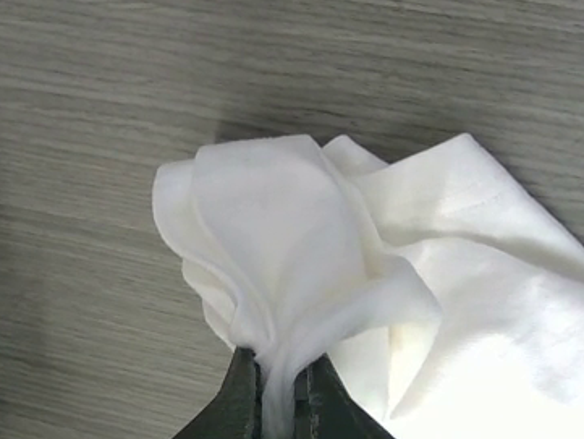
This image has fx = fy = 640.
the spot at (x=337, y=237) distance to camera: 0.153 m.
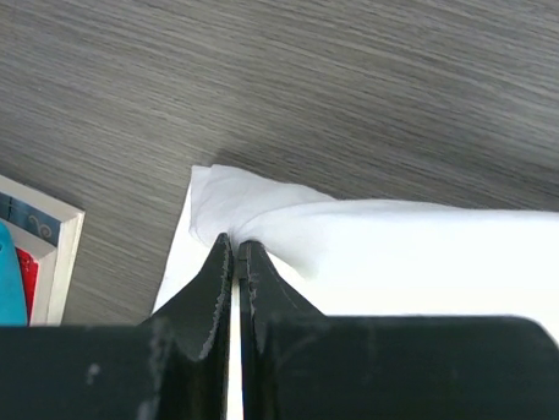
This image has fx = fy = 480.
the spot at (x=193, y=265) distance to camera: 0.275 m.
